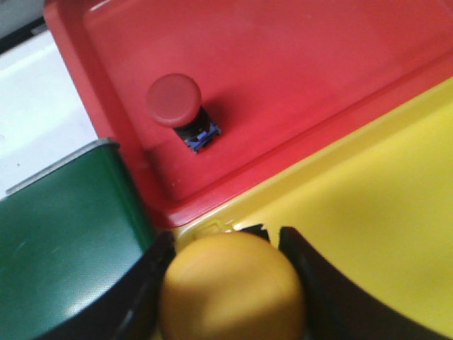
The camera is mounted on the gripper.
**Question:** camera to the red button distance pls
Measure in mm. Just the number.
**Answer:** 231

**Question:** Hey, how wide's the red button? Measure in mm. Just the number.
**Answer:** 37

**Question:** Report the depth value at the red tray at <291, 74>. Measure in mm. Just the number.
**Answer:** 305

